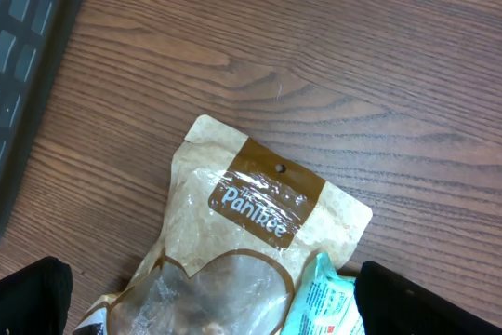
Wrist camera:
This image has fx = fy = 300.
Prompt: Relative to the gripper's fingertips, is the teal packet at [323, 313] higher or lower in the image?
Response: Lower.

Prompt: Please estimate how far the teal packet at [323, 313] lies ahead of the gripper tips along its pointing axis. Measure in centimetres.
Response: 7.0 centimetres.

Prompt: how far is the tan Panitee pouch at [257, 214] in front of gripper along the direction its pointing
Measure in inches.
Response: 4.5 inches.

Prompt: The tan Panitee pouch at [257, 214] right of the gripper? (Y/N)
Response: Y.

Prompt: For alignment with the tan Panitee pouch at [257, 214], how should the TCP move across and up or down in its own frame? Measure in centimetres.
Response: Right by 3.6 centimetres / down by 5.7 centimetres.

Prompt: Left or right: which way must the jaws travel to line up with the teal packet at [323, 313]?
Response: Right.

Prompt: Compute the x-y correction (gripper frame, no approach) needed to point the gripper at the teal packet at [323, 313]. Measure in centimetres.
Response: Right by 7.8 centimetres / down by 10.7 centimetres.

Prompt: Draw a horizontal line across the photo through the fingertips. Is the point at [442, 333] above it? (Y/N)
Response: N.

